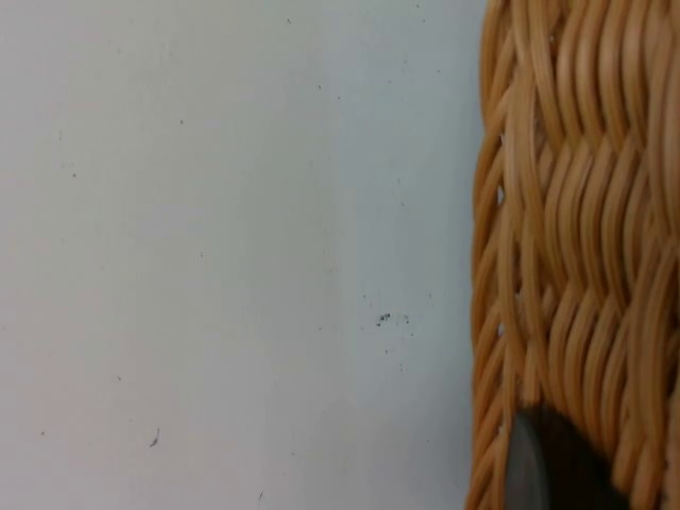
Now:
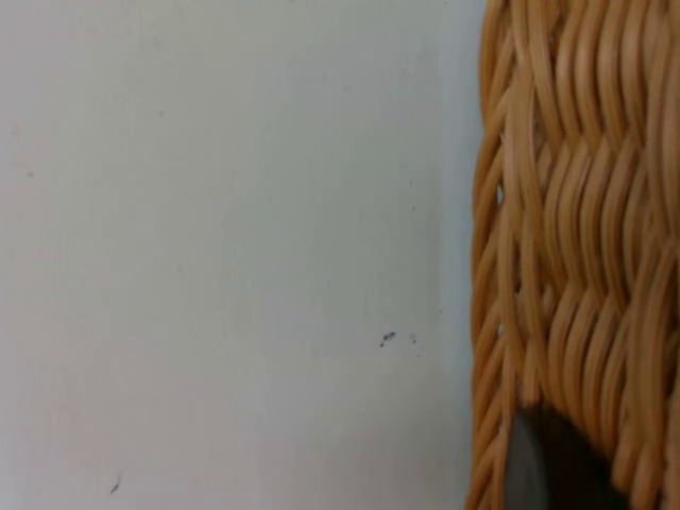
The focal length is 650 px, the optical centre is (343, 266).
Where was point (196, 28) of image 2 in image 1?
[205, 32]
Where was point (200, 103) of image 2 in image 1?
[209, 97]
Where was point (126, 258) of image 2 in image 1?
[149, 231]
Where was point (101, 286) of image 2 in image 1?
[128, 254]
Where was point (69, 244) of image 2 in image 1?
[101, 218]
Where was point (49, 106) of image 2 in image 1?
[83, 99]
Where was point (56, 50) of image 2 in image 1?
[89, 51]
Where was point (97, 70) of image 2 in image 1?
[123, 68]
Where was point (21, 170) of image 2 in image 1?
[61, 153]
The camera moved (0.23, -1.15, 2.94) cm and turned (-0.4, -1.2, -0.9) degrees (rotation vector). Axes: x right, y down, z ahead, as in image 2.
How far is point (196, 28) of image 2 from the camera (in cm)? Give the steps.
Match in image 1: (205, 32)
Lens distortion: small
Without the rotation = (205, 32) rotated by (0.4, 1.2, 0.9) degrees = (223, 26)
Disparity in x = 223 − 196 = 27 px
Pixels from centre = 223 − 343 = -120 px
Depth = (focal length × move right − pixels from centre × move ahead) ÷ disparity = (650 × 0.23 − (-120) × 2.94) ÷ 27 = (149.5 − (-352.8)) ÷ 27 = 502.3 ÷ 27 = 18.6 cm
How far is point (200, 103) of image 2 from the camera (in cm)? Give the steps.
Match in image 1: (209, 97)
Lens distortion: small
Without the rotation = (209, 97) rotated by (0.4, 1.2, 0.9) degrees = (226, 91)
Disparity in x = 226 − 200 = 26 px
Pixels from centre = 226 − 343 = -117 px
Depth = (focal length × move right − pixels from centre × move ahead) ÷ disparity = (650 × 0.23 − (-117) × 2.94) ÷ 26 = (149.5 − (-343.98)) ÷ 26 = 493.48 ÷ 26 = 19.0 cm
